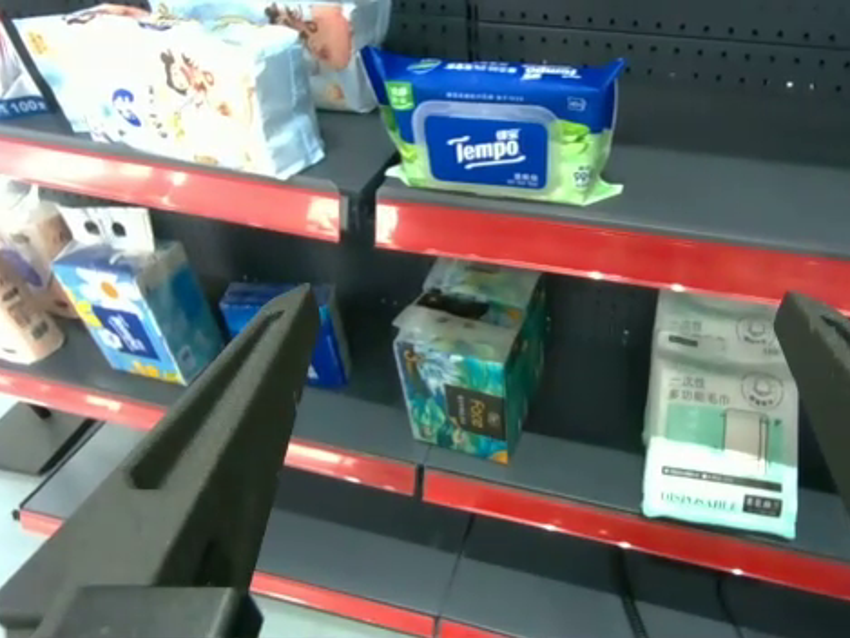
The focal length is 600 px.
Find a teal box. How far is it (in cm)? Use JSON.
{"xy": [135, 290], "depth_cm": 71.0}
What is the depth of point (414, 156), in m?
0.468
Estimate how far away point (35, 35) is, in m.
0.473
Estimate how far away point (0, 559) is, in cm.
108.9
